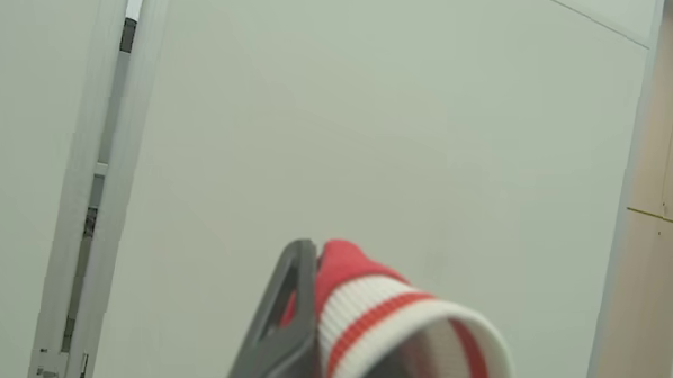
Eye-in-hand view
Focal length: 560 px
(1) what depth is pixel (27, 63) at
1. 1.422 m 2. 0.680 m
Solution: 2
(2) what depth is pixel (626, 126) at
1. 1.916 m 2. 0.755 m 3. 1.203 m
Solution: 3
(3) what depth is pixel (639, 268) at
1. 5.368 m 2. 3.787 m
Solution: 2
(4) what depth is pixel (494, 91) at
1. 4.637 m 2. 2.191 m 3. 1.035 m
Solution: 3
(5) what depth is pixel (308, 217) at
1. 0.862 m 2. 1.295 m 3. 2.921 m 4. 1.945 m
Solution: 1
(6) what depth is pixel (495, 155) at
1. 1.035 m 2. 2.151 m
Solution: 1
